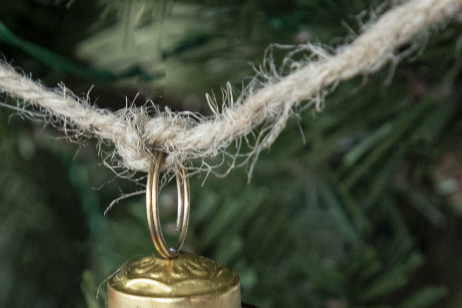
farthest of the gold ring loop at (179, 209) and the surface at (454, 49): surface at (454, 49)
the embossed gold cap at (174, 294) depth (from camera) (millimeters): 191
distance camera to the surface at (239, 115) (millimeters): 186
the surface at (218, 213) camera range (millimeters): 254
